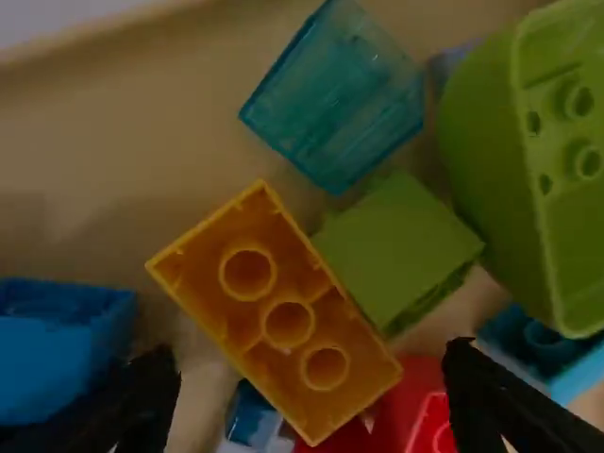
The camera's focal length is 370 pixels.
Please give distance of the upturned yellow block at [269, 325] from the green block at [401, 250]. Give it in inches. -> 1.5
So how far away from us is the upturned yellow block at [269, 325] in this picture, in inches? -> 3.6
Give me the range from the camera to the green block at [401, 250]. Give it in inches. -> 3.6
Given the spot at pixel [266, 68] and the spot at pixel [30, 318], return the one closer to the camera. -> spot at pixel [30, 318]
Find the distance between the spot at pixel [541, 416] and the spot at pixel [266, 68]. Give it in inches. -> 3.8
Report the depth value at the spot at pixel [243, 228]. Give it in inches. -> 3.5
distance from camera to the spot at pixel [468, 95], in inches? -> 3.0
